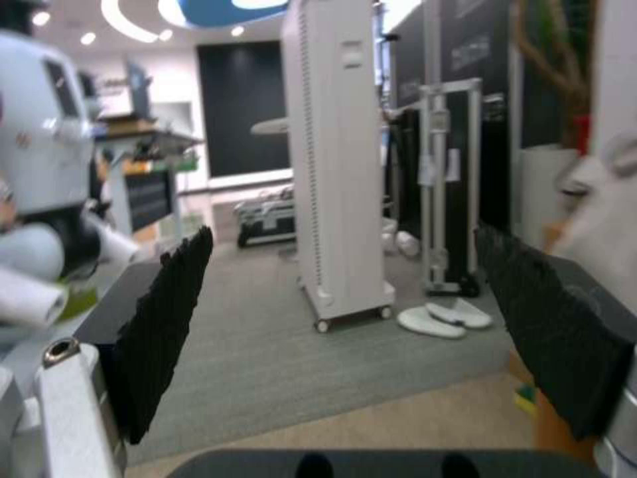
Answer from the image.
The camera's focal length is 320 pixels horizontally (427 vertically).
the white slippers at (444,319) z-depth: 133 centimeters
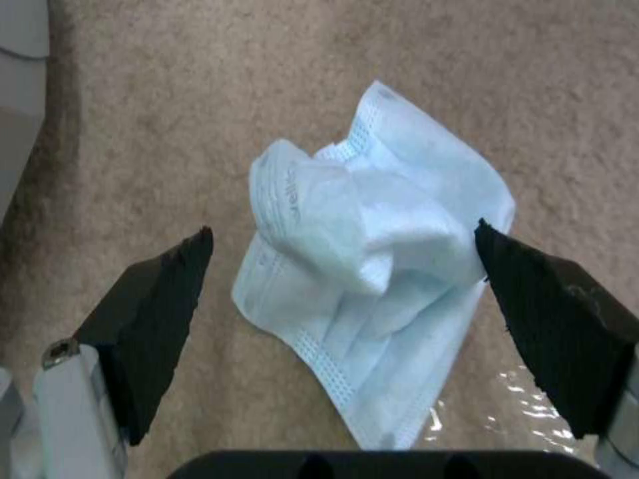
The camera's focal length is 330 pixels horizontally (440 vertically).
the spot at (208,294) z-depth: 15 centimeters
